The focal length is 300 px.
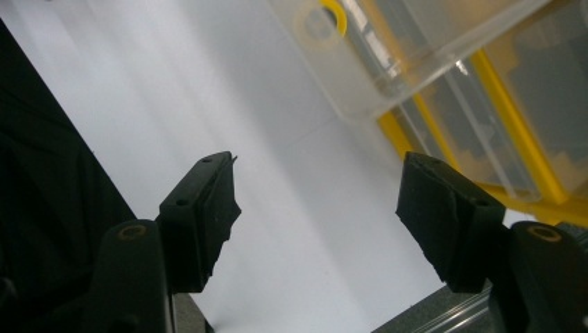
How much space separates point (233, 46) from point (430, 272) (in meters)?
0.405

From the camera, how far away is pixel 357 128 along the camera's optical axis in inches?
15.69

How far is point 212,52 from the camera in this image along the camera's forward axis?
0.380 metres

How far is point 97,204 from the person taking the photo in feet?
1.440

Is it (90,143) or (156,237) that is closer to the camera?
(156,237)

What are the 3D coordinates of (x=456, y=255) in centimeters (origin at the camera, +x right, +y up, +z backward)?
(4.2, -2.3, -7.8)

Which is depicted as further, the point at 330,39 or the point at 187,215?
the point at 330,39

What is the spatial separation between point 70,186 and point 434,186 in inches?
19.81

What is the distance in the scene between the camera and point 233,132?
391mm

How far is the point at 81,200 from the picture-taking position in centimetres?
43.6

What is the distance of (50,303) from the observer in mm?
413

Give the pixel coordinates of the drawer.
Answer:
(388, 56)

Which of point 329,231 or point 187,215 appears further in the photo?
point 329,231

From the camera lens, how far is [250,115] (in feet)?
1.281

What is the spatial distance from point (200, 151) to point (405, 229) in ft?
0.968

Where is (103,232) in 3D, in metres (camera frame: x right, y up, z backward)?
(-0.281, -0.098, -0.442)

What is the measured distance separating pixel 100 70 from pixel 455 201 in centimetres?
43.1

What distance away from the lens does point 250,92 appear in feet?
1.272
